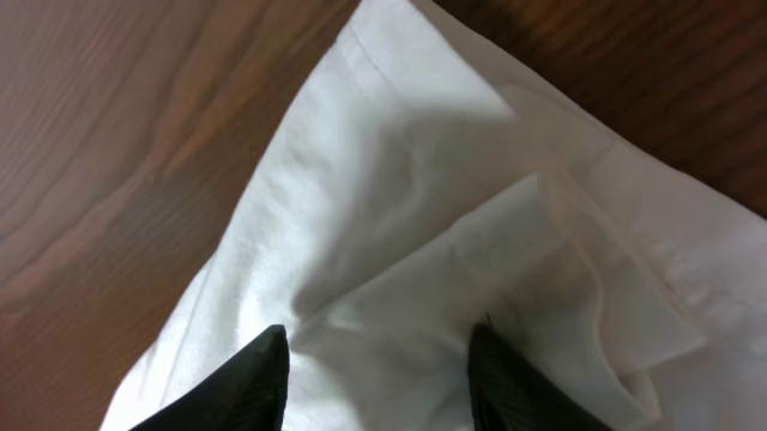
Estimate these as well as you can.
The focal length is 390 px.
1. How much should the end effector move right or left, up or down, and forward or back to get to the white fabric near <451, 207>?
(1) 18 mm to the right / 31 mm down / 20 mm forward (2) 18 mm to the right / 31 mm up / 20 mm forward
2
